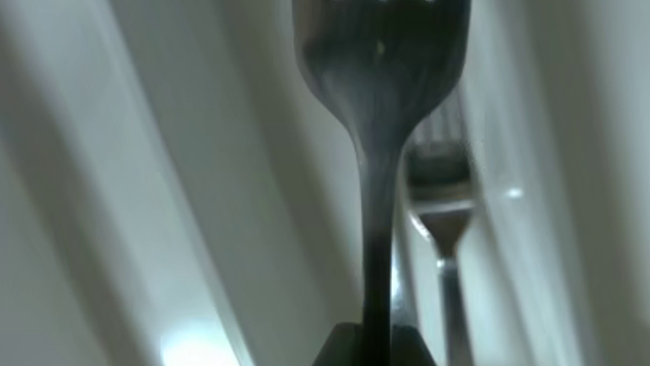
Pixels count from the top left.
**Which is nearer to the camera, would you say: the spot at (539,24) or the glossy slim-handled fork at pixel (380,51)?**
The glossy slim-handled fork at pixel (380,51)

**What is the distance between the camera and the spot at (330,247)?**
0.220 meters

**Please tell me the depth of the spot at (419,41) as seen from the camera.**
0.075 meters

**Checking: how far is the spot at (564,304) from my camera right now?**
0.209 meters

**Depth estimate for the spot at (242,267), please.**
0.193 meters

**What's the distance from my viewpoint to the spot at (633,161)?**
0.188 meters

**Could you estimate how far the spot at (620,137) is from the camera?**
0.186 meters

